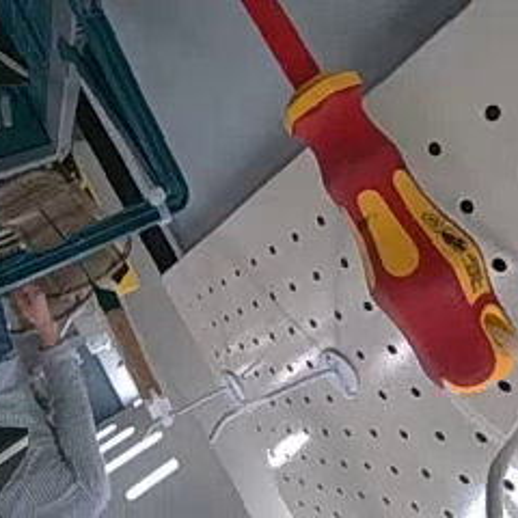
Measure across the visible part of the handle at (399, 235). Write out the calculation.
True size ≈ 9.7 cm
Edge pixels: (298, 90), (500, 378)
Apparent size = sqrt((500 - 298)^2 + (378 - 90)^2) = 352 px
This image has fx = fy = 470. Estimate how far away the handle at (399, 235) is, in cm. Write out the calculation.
Distance from the camera = focal length * true size / apparent size = 470 * 9.7 / 352 = 13.0 cm
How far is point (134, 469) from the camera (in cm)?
334.2
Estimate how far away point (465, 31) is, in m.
0.18
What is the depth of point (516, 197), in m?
0.19
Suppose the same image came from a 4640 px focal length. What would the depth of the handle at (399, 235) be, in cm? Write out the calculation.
Distance from the camera = focal length * true size / apparent size = 4640 * 9.7 / 352 = 127.9 cm
